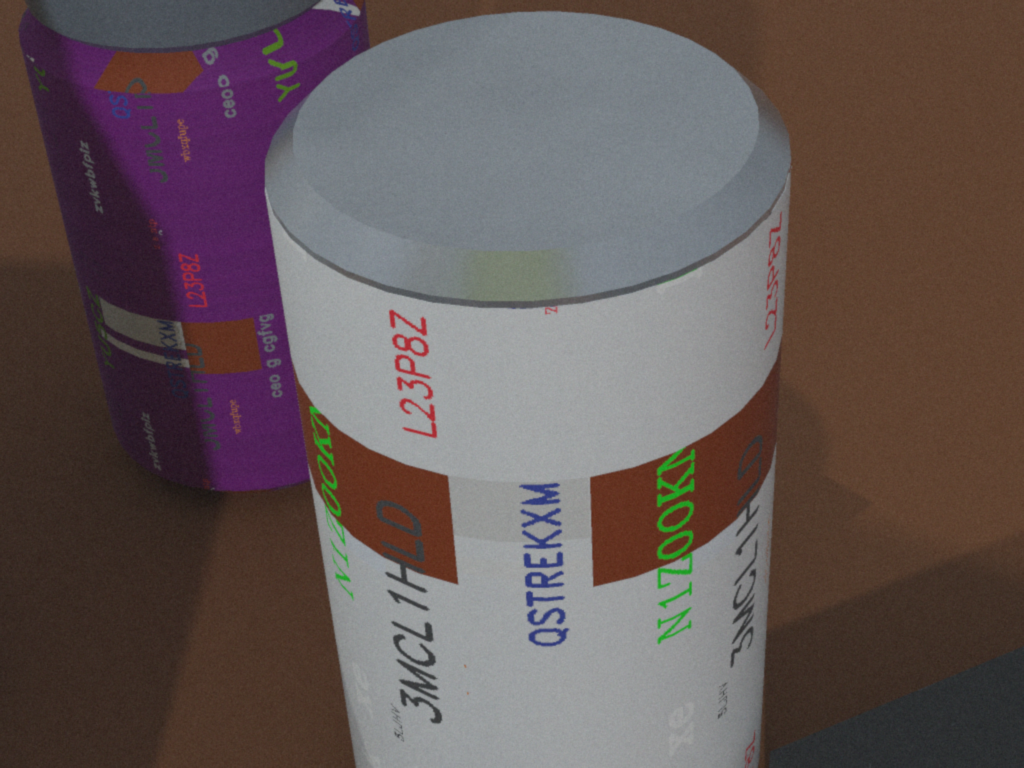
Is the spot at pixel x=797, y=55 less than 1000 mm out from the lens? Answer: Yes
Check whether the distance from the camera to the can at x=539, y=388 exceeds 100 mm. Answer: Yes
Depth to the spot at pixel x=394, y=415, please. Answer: 219 mm
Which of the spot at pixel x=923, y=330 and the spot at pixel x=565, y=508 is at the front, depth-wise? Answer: The spot at pixel x=565, y=508
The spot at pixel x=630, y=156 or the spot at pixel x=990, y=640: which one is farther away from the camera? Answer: The spot at pixel x=990, y=640
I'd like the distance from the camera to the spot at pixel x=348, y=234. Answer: 210 mm
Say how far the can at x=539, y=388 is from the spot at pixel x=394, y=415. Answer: 20 mm
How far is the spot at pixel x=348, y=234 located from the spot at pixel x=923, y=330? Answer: 208 mm
